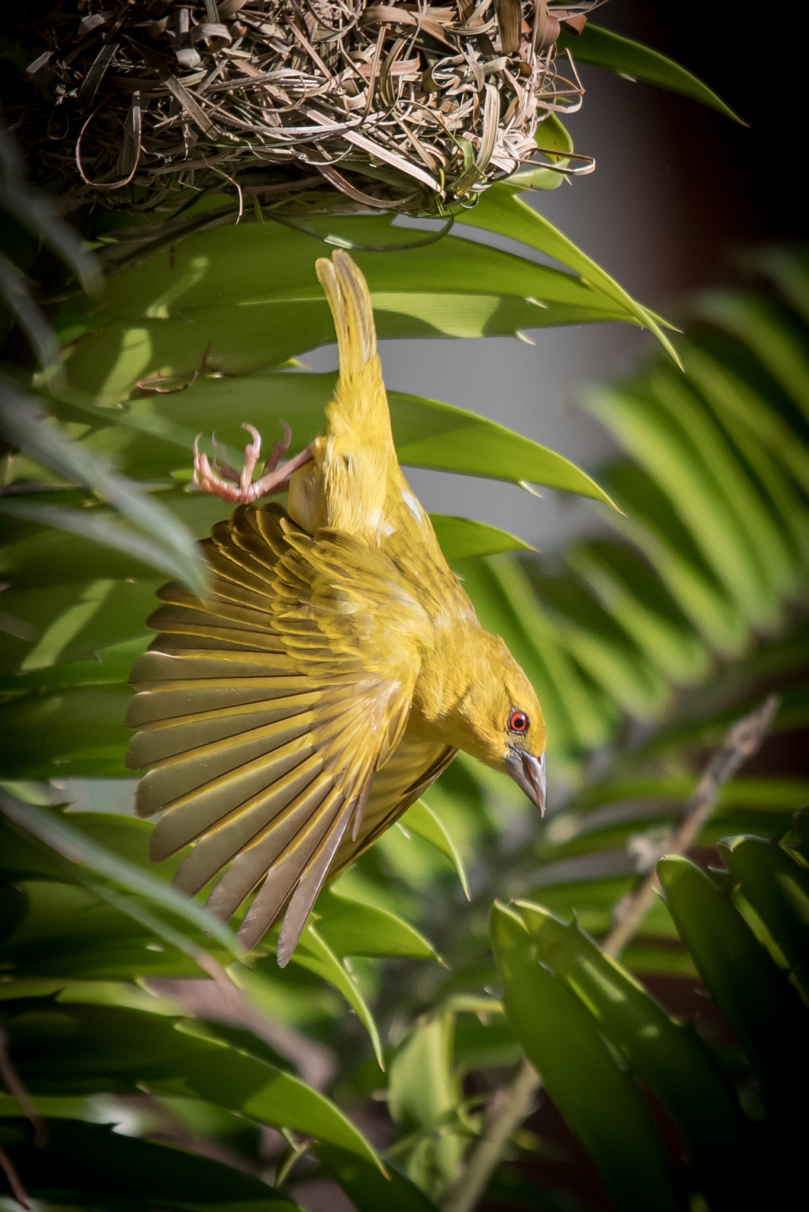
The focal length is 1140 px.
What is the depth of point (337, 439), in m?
0.183
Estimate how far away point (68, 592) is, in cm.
18.3
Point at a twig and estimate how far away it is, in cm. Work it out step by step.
Position in the image: (694, 816)
Endpoints: (606, 954), (774, 695)
Size in the image = sqrt((774 - 606)^2 + (954 - 695)^2) = 309 px
True size: about 6.0 cm
Depth = focal length * true size / size in the image = 1140 * 6.0 / 309 = 22.1 cm
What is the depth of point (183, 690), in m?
0.152
